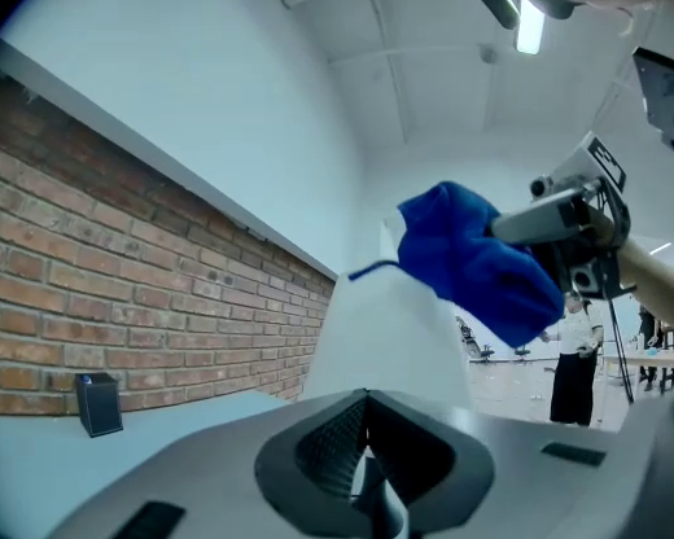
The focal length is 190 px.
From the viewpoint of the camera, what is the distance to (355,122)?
6.438 feet

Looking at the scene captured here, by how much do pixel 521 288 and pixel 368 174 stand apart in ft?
7.777

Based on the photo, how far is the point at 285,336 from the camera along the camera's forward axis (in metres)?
1.045

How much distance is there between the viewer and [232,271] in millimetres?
780

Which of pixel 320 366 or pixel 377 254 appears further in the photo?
pixel 377 254

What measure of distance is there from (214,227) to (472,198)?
826 millimetres

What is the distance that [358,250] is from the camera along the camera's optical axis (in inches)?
70.25

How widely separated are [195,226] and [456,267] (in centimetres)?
79.5

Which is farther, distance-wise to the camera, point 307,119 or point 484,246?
point 307,119

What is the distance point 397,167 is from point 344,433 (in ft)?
7.970

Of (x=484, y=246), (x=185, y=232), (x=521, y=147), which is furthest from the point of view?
(x=521, y=147)

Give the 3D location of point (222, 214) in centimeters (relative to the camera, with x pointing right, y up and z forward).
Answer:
(-46.0, 22.5, 74.1)

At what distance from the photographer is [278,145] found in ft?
2.787

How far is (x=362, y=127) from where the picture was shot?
2028 millimetres

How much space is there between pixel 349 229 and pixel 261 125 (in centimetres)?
106.3

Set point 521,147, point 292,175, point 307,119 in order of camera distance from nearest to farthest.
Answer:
1. point 292,175
2. point 307,119
3. point 521,147

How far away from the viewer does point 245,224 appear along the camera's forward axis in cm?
78.9

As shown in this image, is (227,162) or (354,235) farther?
(354,235)

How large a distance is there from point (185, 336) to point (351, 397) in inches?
28.35

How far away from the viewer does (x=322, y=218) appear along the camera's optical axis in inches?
48.39

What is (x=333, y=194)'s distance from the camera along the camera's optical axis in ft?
4.602

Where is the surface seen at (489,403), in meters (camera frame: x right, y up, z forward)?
(2.342, -2.080, 2.064)

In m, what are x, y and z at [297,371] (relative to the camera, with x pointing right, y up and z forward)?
(-0.254, -0.611, 1.094)
